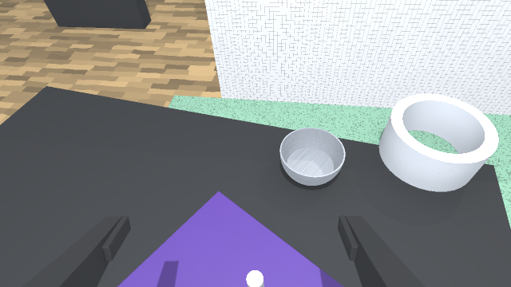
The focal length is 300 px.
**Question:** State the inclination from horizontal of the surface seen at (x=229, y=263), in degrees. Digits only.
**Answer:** 0

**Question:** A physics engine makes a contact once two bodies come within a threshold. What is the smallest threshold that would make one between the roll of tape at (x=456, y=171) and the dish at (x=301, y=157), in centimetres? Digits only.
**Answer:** 4.9

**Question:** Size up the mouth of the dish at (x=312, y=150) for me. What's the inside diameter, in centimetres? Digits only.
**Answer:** 6.5

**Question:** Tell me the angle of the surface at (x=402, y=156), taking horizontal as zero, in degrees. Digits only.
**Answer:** 90

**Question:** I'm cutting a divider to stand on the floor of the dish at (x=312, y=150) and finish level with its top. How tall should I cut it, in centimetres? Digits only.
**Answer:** 2.5

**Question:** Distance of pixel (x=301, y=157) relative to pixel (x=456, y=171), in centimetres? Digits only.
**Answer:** 14.9

